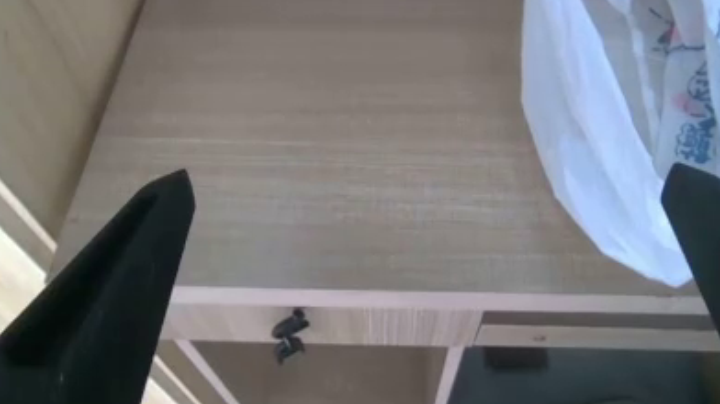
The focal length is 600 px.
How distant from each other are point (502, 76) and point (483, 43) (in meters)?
0.044

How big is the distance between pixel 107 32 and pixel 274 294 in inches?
11.14

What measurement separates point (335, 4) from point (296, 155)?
18.3cm

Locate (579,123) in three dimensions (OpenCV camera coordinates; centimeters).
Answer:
(13.5, -4.8, 37.8)

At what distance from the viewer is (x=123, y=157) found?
0.478 m

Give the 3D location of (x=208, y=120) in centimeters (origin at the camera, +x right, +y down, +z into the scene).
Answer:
(-12.5, -6.6, 50.0)

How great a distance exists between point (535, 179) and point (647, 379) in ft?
2.605

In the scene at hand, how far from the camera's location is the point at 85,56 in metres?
0.491

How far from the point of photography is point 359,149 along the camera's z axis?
481mm

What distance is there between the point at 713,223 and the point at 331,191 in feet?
1.182

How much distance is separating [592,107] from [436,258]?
14.1 cm

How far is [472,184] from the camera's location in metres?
0.461

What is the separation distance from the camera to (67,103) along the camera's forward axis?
470 millimetres

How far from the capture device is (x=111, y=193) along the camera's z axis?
0.460m

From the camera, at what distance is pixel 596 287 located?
409mm

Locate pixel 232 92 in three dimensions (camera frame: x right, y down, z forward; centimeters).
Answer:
(-10.9, -9.1, 51.6)

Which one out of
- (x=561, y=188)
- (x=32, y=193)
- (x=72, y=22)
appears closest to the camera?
(x=561, y=188)

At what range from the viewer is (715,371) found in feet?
3.368

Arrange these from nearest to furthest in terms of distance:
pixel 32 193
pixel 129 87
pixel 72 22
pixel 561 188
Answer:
pixel 561 188, pixel 32 193, pixel 72 22, pixel 129 87

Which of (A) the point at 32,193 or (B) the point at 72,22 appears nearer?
(A) the point at 32,193

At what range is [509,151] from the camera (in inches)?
18.83

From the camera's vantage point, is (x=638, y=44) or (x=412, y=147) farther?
(x=638, y=44)

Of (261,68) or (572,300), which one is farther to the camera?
(261,68)
